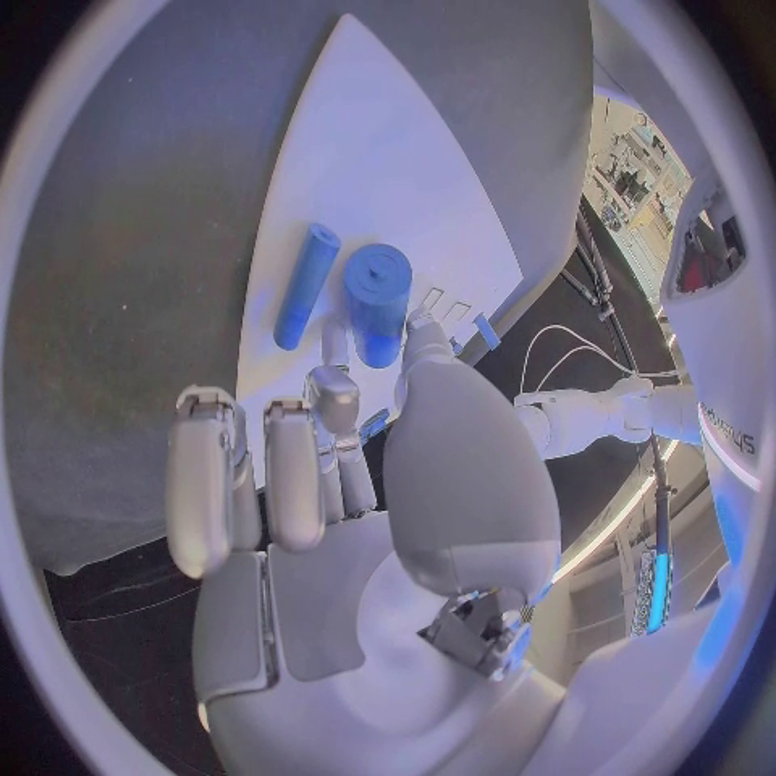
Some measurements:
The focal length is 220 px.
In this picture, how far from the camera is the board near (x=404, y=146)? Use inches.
Approximately 2.7 in.
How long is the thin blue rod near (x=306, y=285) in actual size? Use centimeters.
Approximately 4.8 cm.
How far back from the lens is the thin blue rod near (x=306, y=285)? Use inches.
Approximately 3.2 in.
